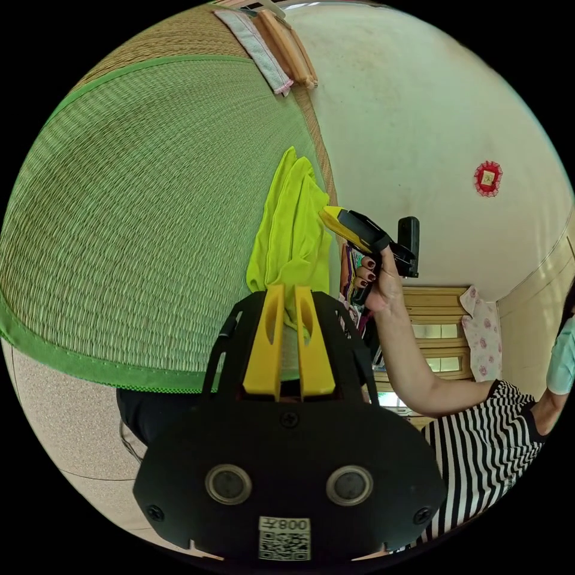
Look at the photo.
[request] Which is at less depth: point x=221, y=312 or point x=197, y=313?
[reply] Point x=197, y=313, it seems.
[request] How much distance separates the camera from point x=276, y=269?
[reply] Approximately 9.8 in.
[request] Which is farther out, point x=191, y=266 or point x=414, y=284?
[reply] Point x=414, y=284 is more distant.
